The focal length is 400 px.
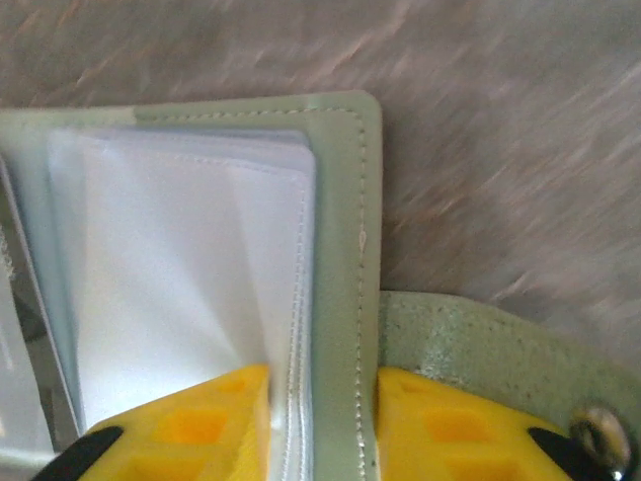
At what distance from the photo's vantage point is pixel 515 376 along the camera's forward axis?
0.268 ft

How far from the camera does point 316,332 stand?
9.0 cm

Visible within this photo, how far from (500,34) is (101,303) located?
11.0cm

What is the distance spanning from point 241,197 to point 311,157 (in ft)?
0.059

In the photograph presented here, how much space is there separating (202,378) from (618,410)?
0.300 ft

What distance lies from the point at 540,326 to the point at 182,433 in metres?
0.074

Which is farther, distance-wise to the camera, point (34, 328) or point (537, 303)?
point (34, 328)

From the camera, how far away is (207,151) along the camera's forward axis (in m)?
0.087

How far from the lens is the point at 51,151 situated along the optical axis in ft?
0.322

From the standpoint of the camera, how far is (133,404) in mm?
107

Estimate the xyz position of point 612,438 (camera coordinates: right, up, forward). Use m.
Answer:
(0.056, -0.038, 0.076)

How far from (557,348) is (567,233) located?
0.94 inches

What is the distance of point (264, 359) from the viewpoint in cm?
9.4

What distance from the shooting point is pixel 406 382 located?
0.081 metres

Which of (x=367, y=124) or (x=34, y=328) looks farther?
(x=34, y=328)

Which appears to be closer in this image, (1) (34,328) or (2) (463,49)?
(2) (463,49)

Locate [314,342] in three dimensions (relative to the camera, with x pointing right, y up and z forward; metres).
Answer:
(-0.001, -0.023, 0.091)

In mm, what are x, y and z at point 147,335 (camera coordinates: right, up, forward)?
(-45, -24, 102)

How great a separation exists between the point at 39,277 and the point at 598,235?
0.134 metres

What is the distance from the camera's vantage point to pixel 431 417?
70 millimetres

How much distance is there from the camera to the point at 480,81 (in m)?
0.074
